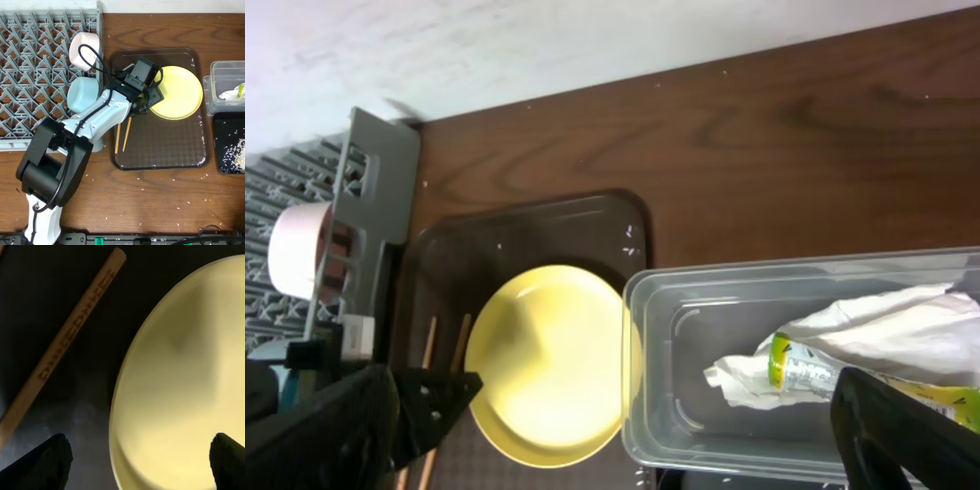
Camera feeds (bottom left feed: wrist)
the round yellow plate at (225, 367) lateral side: right
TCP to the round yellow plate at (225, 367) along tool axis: 7.0 cm
